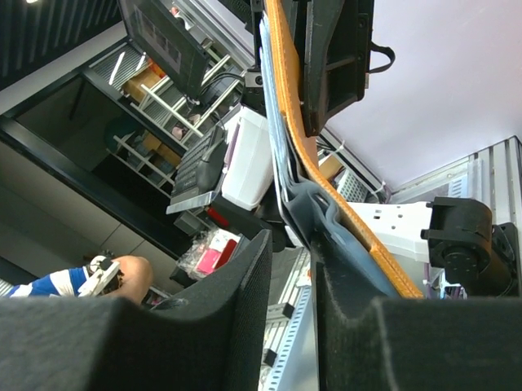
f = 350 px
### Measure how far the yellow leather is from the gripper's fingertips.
77 millimeters

